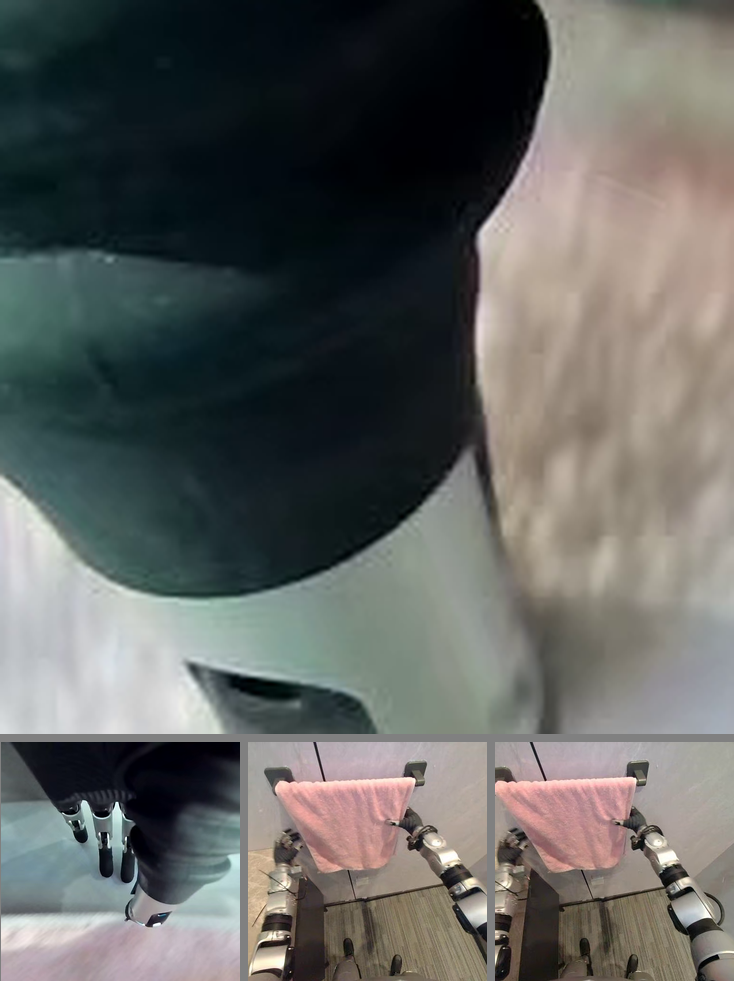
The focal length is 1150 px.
what depth is point 169,321 at 0.06 m
how far apart point 199,557 and point 317,47 0.03 m
From this vantage point, how far off is point 241,62? 0.06 m
